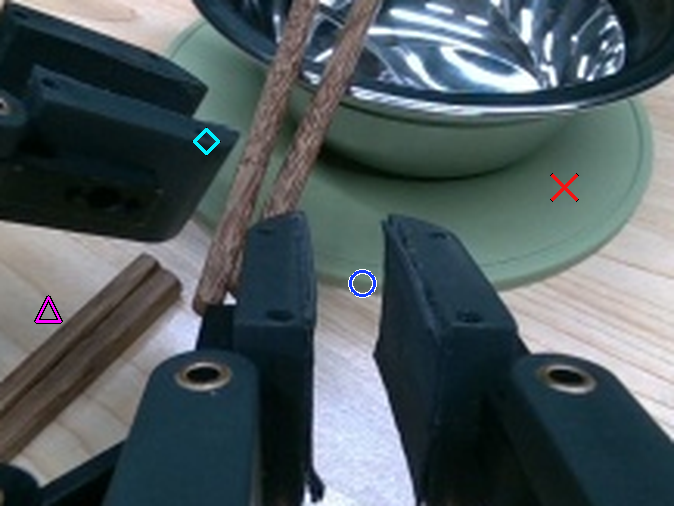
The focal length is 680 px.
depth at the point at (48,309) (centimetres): 16.3
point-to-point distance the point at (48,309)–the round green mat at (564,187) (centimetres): 14.4
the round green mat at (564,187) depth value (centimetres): 19.7
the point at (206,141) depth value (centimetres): 11.5
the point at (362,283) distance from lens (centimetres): 17.2
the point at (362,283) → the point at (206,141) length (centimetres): 6.9
